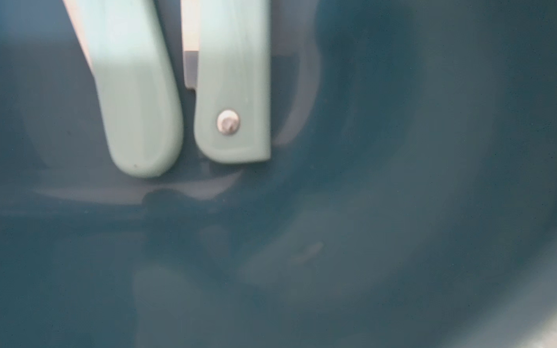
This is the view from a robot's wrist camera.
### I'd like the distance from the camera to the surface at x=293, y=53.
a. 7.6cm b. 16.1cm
a. 7.6cm

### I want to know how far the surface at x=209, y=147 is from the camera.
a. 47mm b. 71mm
b. 71mm

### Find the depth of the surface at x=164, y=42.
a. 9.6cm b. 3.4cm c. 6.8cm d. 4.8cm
c. 6.8cm

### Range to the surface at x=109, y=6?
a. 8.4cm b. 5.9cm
b. 5.9cm

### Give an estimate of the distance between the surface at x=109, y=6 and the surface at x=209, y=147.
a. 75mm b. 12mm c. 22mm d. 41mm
d. 41mm

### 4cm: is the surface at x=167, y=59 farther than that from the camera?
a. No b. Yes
b. Yes

